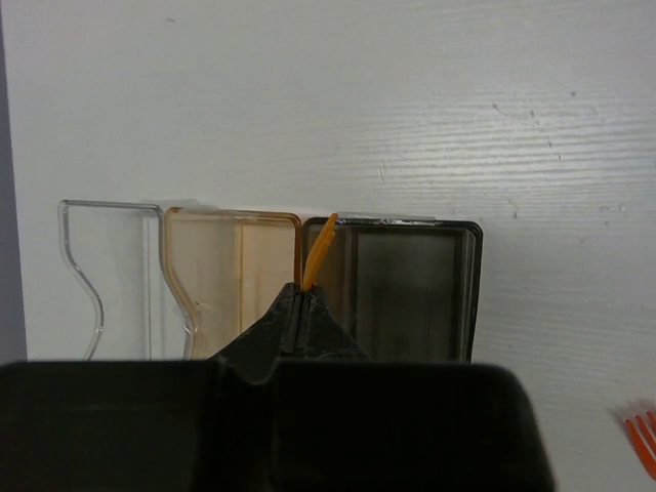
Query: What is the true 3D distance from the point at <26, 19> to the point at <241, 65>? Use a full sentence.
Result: Taking depth into account, the point at <26, 19> and the point at <241, 65> are 20.6 cm apart.
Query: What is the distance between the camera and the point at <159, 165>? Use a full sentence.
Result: The distance from the camera to the point at <159, 165> is 29.3 cm.
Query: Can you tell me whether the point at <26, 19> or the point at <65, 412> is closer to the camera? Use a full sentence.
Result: In the depth comparison of the point at <26, 19> and the point at <65, 412>, the closer one is the point at <65, 412>.
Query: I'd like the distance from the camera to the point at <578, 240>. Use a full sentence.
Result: In this image, the depth of the point at <578, 240> is roughly 20.8 cm.
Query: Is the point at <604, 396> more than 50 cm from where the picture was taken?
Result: No.
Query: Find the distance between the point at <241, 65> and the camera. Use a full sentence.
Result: From where the picture was taken, the point at <241, 65> is about 26.3 cm away.
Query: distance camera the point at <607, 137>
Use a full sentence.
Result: From where the picture was taken, the point at <607, 137> is about 20.0 cm away.
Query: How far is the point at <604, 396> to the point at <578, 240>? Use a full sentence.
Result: Measured in 3D, the distance from the point at <604, 396> to the point at <578, 240> is 8.4 cm.
